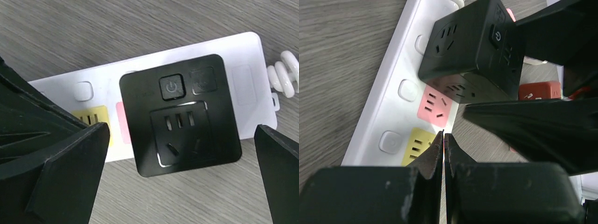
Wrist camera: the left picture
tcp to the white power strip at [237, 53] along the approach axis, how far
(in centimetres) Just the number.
6.8
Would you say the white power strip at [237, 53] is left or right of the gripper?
right
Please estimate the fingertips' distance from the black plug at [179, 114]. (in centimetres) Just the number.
1.4
